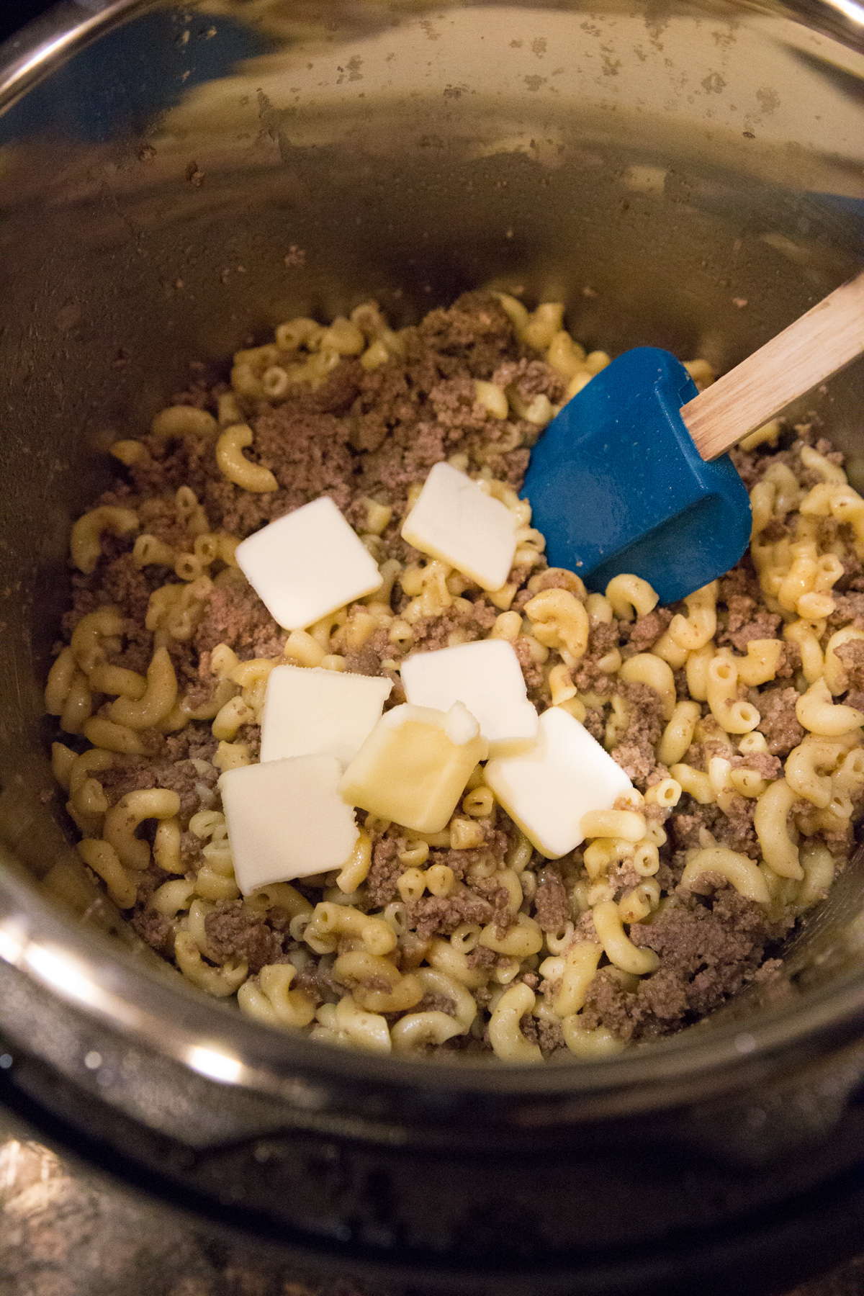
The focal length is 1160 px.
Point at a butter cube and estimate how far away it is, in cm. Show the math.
Position in the image: (415, 766)
Edges: (353, 805), (477, 723)
Span in pixels = √((477 - 353)² + (805 - 723)²) = 149 px
Physical span ≈ 3.7 cm
Depth = focal length × physical span / span in pixels = 1160 × 3.7 / 149 = 28.8 cm
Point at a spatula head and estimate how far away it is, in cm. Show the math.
Position in the image: (636, 484)
Edges: (590, 382), (685, 592)
Span in pixels = √((685 - 590)² + (592 - 382)²) = 230 px
Physical span ≈ 6.7 cm
Depth = focal length × physical span / span in pixels = 1160 × 6.7 / 230 = 33.8 cm
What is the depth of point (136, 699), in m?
0.327
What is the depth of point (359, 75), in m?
0.329
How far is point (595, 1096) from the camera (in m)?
0.211
